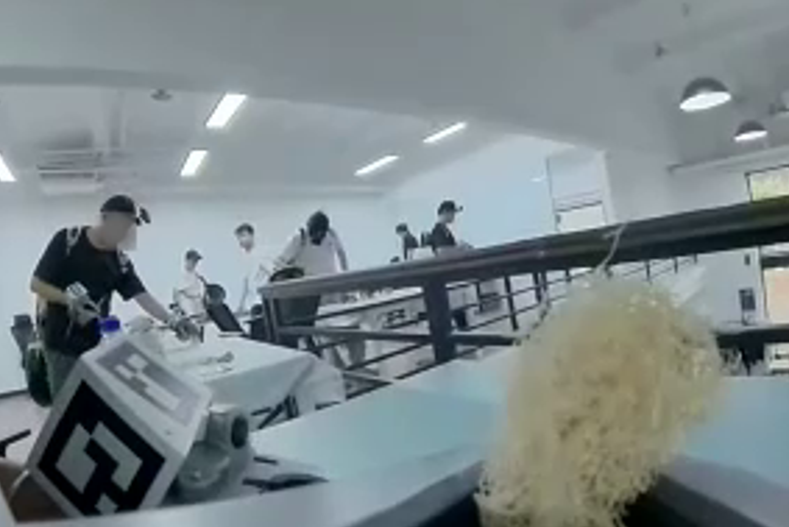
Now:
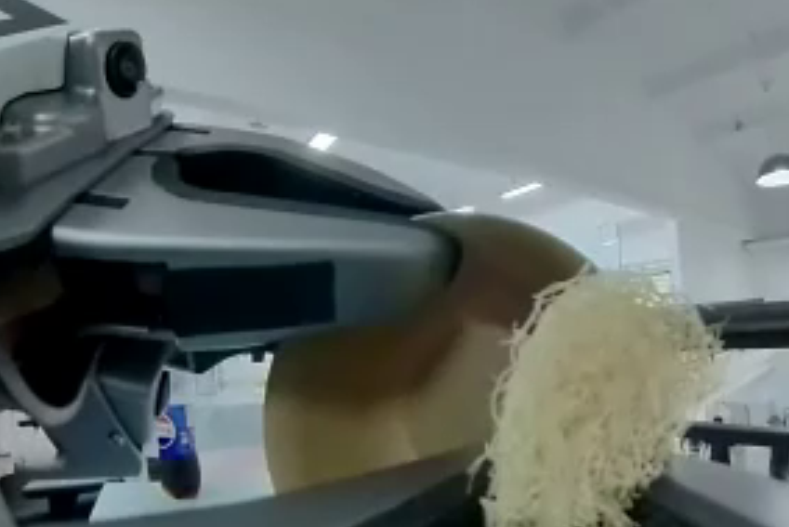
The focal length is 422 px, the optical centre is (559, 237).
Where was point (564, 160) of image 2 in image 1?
[484, 99]
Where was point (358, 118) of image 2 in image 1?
[265, 73]
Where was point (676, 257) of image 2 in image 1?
[605, 189]
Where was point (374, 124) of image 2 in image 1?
[283, 78]
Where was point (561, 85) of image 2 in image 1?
[477, 20]
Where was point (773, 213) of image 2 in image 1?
[697, 136]
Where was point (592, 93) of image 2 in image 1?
[510, 26]
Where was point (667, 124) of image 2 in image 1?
[588, 53]
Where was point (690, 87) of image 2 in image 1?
[609, 15]
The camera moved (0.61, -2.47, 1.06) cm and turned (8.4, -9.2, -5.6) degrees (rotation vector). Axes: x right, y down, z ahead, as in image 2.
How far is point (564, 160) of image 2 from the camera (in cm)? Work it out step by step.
Same point in image 1: (484, 99)
Lens distortion: small
With the camera's turn undone = (484, 99) rotated by (-8.4, 9.2, 5.6) degrees = (564, 163)
Parallax in y = 163 - 160 = 3 px, too small to triangulate
Estimated depth ≈ 424.9 cm
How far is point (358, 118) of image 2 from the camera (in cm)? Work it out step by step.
Same point in image 1: (265, 73)
Lens distortion: too large to triangulate
Estimated depth ≈ 292.9 cm
